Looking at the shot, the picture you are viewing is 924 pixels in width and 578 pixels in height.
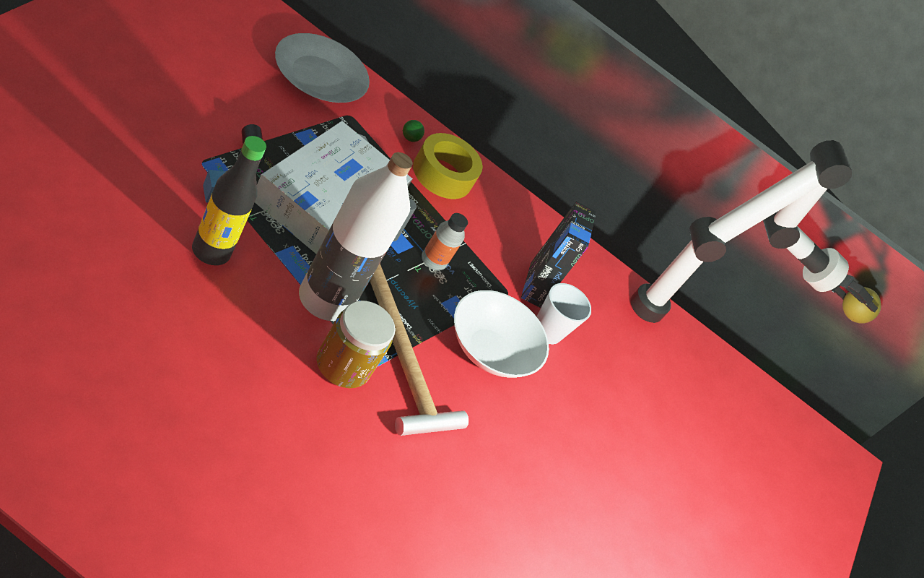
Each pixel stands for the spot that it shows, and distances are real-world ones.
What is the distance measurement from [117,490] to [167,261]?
385mm

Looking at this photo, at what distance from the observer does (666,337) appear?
78.60 inches

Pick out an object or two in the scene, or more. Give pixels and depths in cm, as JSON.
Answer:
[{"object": "box", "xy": [559, 253], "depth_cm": 181.2}]

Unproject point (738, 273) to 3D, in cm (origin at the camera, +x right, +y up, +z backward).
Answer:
(54.0, 3.0, -216.6)

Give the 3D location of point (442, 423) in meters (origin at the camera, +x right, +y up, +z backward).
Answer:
(-0.029, -0.197, -1.626)

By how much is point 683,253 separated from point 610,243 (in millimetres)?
372

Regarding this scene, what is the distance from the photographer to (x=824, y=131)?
4165mm

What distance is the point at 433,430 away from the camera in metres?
1.623

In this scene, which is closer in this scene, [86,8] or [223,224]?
[223,224]

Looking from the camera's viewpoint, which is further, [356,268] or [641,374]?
[641,374]

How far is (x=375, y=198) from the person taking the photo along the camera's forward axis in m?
1.515

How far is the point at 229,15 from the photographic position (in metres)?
2.034

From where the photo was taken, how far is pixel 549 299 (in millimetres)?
1805

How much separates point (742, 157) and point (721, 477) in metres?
0.592

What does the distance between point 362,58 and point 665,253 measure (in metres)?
0.745

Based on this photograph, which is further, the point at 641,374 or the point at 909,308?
the point at 909,308

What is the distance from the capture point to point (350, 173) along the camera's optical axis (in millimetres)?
1817

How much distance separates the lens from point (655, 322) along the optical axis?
6.566 ft
